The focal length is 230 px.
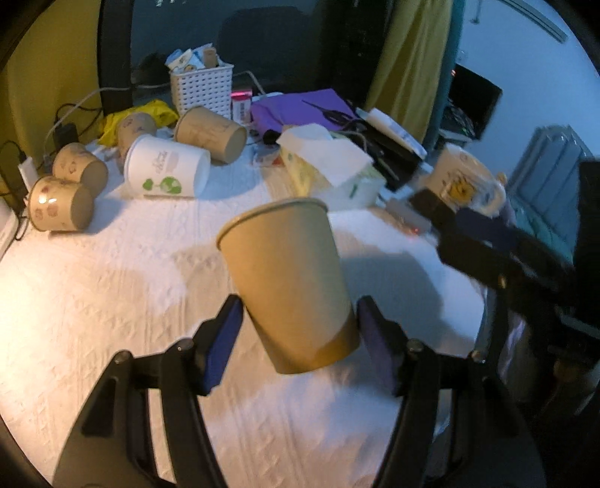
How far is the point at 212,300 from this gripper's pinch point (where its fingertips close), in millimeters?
80

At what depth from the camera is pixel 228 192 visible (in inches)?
9.98

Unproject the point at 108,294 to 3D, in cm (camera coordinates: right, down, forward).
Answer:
(-17.0, 4.7, 14.9)

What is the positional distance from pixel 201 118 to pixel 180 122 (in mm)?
30

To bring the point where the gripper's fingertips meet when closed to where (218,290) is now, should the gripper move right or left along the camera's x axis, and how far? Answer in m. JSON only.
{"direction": "left", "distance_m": 0.065}

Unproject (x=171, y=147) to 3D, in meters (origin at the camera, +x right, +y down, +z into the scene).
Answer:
(-0.132, -0.099, 0.199)

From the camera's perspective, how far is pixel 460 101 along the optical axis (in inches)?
40.32

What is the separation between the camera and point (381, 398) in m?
0.136

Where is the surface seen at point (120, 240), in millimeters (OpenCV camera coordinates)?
(-186, -3, 187)

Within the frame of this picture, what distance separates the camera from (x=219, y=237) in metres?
0.115

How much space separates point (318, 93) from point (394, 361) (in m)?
0.512

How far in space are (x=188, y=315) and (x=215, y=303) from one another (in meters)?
0.024

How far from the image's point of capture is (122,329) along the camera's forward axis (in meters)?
0.136

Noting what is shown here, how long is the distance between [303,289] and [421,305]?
15.3 cm

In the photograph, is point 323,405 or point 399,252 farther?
point 399,252

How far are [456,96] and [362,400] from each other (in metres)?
1.742

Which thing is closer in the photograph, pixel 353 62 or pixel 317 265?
pixel 317 265

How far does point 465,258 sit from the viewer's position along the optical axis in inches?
3.66

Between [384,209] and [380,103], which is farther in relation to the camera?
[380,103]

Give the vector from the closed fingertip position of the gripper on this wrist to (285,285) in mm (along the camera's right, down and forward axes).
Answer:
(-6, -15, -27)

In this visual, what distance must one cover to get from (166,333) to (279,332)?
104 mm

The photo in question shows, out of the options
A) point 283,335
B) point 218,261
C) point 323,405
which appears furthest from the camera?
point 218,261

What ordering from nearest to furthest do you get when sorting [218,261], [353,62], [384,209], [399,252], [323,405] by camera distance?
[323,405], [218,261], [399,252], [384,209], [353,62]

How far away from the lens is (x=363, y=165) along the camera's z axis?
211 millimetres

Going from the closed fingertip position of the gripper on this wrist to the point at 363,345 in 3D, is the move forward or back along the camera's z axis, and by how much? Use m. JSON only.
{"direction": "forward", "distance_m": 0.033}

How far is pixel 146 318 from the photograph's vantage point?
0.147m

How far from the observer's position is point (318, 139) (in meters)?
0.242
